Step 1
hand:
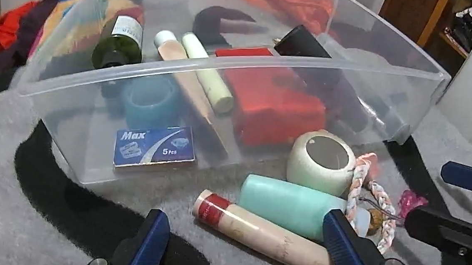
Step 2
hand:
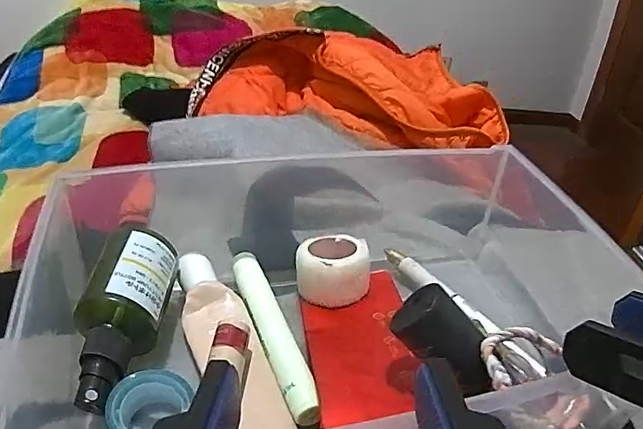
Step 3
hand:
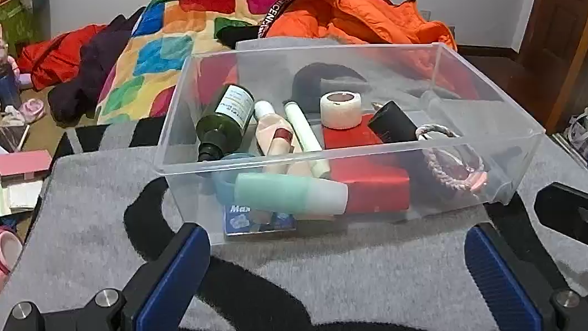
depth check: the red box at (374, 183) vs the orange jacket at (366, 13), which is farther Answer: the orange jacket
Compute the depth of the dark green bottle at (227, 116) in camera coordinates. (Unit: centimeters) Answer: 26.7 cm
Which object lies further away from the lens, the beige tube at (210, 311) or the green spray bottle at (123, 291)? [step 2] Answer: the beige tube
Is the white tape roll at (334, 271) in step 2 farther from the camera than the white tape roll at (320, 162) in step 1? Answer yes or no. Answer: yes
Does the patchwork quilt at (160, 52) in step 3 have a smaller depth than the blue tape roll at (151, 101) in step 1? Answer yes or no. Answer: no
